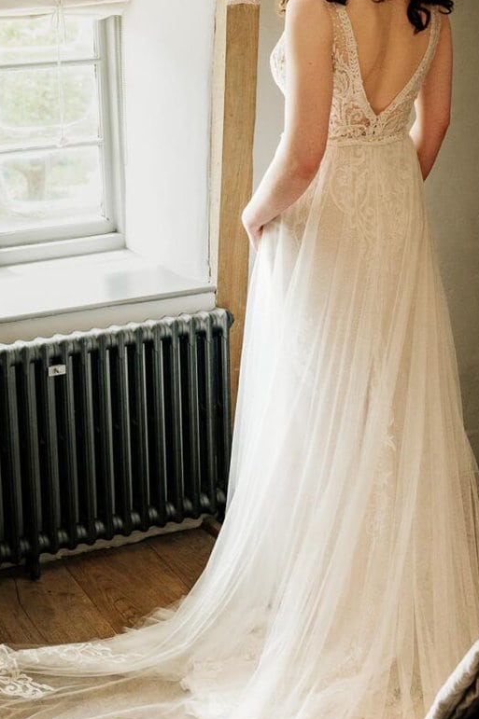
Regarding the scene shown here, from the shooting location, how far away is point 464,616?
2.46 m

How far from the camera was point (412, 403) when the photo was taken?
2.43 metres

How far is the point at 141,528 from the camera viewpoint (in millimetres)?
3262

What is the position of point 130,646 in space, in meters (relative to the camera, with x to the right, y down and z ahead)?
(-0.25, 0.67, 2.75)

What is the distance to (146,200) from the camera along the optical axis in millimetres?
3552

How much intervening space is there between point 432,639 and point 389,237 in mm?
818

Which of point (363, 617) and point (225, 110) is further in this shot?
point (225, 110)

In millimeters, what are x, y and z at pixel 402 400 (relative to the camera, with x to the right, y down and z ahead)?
(334, 84, 2444)

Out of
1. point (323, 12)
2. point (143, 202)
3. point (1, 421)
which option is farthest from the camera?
point (143, 202)

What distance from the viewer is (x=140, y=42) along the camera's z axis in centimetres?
346

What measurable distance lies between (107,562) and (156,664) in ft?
1.95

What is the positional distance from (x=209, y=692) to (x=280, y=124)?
1.50 meters

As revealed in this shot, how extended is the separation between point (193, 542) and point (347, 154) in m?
1.38

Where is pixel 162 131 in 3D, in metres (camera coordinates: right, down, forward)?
(-0.22, -0.66, 3.39)

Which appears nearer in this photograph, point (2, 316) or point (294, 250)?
point (294, 250)

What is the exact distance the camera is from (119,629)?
2888 mm

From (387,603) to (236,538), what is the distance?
398mm

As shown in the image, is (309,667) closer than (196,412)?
Yes

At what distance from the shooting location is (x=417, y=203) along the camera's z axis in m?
2.45

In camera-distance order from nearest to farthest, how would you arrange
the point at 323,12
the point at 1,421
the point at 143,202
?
1. the point at 323,12
2. the point at 1,421
3. the point at 143,202

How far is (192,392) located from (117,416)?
0.73 ft

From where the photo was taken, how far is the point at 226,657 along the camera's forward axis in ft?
8.71

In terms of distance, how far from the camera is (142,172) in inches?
140
